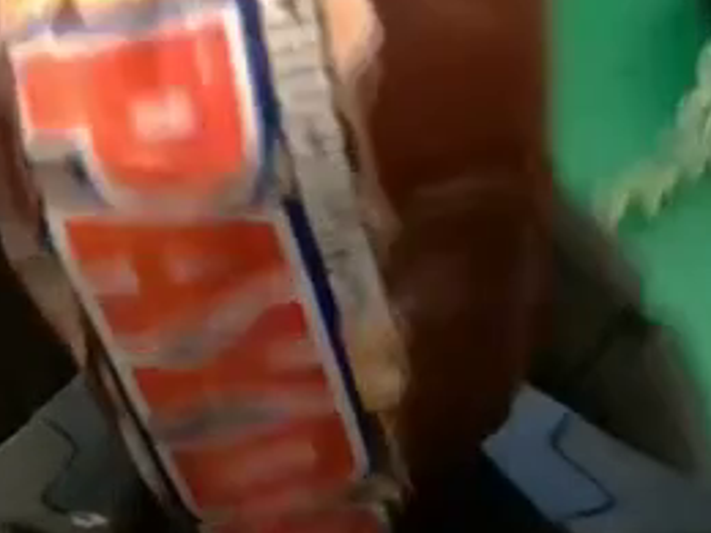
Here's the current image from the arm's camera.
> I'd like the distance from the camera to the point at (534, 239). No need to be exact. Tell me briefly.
That's 7cm.
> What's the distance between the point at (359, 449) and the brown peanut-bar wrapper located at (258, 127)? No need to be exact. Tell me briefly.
Looks like 3cm.
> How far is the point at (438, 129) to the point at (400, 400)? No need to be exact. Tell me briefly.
2cm or so.
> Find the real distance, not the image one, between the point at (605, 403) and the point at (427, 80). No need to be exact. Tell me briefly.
14cm
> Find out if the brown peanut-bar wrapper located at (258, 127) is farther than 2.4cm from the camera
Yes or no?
yes
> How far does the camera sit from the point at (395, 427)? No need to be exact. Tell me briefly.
Maybe 7cm.
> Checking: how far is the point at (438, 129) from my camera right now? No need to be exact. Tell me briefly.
Estimated at 6cm.
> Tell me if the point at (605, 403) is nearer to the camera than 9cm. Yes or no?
no
